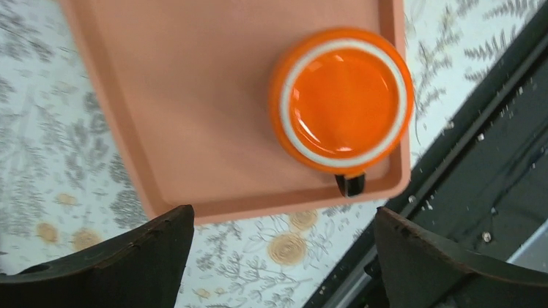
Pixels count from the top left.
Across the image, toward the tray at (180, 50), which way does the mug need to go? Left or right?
left

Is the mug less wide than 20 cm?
yes

